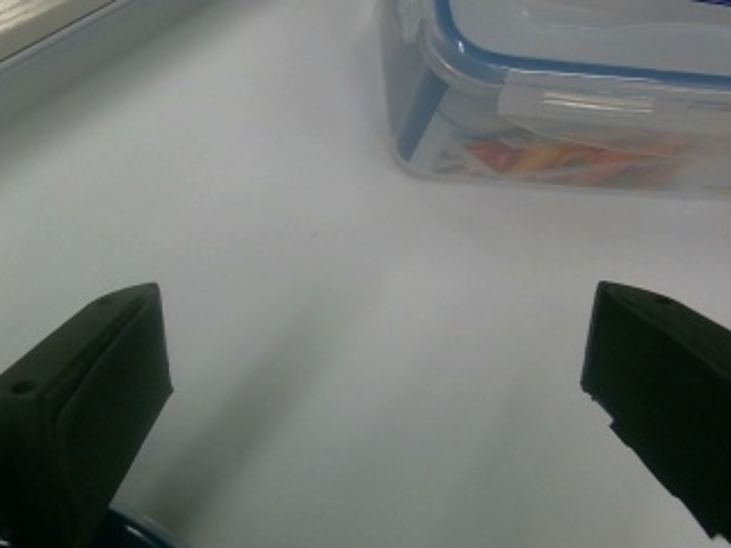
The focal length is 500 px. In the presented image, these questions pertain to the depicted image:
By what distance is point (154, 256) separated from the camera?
6.52 inches

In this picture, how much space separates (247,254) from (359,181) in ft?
0.179

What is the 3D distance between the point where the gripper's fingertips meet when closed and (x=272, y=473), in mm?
71

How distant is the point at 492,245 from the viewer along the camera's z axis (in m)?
0.201

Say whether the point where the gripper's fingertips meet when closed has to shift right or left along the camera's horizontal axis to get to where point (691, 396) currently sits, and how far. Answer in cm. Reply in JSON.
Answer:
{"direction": "right", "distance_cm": 4.7}

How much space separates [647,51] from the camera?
16.5 centimetres

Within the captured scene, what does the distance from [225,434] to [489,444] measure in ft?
0.288

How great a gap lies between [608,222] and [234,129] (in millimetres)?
162

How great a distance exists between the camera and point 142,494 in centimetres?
13.8

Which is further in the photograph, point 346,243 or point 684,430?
point 346,243

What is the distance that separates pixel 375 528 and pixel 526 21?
0.539 feet

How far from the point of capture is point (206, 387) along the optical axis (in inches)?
6.07

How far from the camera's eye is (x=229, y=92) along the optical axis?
0.652 feet

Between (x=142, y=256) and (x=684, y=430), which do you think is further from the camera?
(x=142, y=256)

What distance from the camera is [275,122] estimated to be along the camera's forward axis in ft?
0.651

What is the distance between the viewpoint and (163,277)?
0.164 metres

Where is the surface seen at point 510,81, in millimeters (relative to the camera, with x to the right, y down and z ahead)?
(43, -57, 151)

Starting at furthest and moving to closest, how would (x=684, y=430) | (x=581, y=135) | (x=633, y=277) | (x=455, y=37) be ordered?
(x=633, y=277), (x=581, y=135), (x=455, y=37), (x=684, y=430)

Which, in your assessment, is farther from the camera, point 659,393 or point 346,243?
point 346,243

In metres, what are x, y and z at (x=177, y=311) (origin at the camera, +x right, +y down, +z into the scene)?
(-0.063, 0.013, 0.161)

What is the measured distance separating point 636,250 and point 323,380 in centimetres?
14.7

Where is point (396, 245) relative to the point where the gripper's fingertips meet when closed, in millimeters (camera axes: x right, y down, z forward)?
(11, -18, 77)

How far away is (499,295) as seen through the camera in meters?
0.194

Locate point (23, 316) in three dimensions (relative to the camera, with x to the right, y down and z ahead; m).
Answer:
(-0.108, 0.013, 0.148)

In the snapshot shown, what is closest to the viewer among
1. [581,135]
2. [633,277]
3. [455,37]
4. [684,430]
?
[684,430]

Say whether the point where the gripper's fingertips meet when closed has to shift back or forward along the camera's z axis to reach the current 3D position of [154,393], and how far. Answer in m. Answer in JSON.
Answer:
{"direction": "back", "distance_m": 0.028}

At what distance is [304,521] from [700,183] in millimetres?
211
